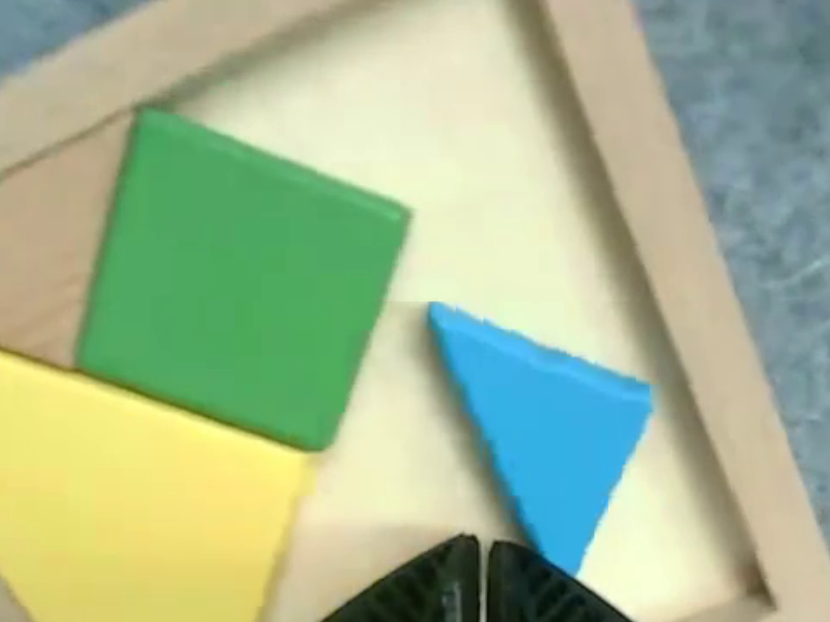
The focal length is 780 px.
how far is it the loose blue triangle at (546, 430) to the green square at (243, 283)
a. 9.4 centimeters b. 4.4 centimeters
b
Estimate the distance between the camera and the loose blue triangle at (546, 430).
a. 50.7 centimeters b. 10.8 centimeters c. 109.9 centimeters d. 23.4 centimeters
b
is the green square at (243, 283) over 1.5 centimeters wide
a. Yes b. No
a
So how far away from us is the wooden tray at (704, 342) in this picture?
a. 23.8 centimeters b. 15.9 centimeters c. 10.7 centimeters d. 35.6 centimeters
c
